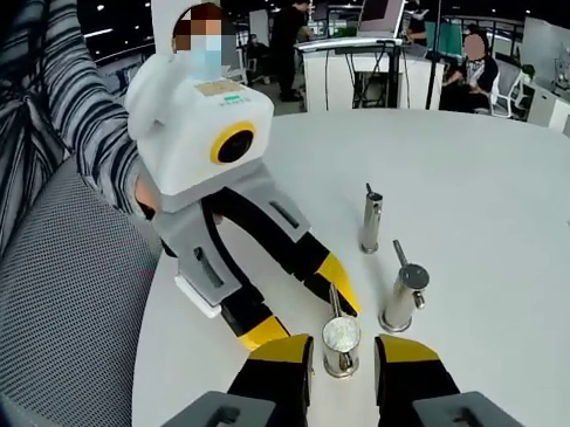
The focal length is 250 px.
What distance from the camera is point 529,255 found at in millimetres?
174

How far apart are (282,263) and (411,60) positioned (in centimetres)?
212.1

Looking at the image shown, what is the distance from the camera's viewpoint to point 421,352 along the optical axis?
0.073 m

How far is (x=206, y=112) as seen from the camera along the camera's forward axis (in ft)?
0.335

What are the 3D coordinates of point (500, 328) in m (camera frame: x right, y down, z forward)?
(0.179, 0.098, 0.134)

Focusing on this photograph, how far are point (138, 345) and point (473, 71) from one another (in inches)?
103.93

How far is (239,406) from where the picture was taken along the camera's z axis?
0.177 ft

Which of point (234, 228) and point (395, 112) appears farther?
point (395, 112)

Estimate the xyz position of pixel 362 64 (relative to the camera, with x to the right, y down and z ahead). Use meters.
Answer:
(0.568, -1.226, 1.686)

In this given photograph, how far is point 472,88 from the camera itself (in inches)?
61.89

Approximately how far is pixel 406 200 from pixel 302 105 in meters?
3.084

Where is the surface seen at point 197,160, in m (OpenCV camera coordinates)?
(-0.045, -0.026, 0.117)

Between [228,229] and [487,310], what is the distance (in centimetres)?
28.3

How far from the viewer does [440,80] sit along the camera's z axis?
159.0 cm

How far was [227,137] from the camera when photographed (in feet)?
0.384

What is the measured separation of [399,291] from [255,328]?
89 mm

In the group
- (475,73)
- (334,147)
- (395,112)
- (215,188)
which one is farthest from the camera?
(475,73)

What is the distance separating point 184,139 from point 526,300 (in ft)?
0.985

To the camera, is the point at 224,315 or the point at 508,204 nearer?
the point at 224,315

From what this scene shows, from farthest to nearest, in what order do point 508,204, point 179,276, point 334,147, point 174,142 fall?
point 334,147 > point 508,204 > point 179,276 > point 174,142

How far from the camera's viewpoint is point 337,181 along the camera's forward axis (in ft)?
1.060

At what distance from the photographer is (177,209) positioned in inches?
5.34
